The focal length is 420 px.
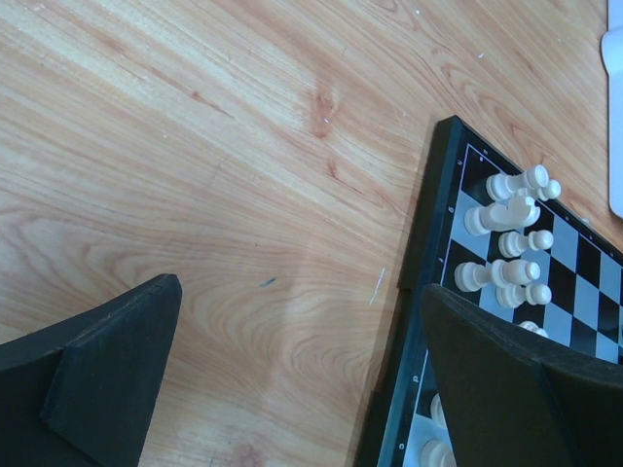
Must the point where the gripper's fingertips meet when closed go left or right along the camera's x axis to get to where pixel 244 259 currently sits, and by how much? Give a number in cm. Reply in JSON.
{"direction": "left", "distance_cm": 2.5}

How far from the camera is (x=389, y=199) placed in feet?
0.78

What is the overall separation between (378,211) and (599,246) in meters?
0.21

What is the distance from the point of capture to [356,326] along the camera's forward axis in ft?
0.70

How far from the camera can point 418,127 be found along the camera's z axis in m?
0.26

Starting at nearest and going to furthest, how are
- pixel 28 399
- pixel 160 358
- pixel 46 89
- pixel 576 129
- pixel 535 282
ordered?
pixel 28 399
pixel 160 358
pixel 46 89
pixel 535 282
pixel 576 129

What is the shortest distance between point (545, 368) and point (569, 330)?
251 mm

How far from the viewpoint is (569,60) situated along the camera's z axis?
382mm

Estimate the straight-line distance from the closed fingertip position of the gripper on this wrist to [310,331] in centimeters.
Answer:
5.6

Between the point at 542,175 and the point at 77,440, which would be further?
the point at 542,175

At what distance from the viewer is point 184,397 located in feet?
0.54

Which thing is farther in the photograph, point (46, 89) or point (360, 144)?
point (360, 144)

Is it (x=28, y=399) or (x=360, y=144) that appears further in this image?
(x=360, y=144)

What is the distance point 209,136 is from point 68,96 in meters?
0.06

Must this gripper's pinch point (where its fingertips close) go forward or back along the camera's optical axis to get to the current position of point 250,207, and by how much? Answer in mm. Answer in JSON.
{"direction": "forward", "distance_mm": 43}

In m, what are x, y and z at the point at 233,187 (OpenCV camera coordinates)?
(-0.035, -0.021, 0.188)

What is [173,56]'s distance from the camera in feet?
0.60

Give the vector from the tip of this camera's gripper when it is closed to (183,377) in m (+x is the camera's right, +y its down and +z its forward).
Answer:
(-0.046, 0.037, 0.015)

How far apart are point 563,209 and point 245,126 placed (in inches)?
9.44

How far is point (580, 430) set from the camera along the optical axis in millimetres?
64

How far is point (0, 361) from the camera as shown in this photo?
70 millimetres

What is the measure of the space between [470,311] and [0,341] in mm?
148

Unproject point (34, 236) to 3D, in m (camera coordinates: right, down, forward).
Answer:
(-0.098, 0.001, 0.144)

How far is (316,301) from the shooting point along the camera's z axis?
20.3cm

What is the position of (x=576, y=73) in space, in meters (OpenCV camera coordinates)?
(0.241, -0.145, 0.385)

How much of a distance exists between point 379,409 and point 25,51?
0.697ft

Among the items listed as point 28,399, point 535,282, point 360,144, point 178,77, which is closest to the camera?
point 28,399
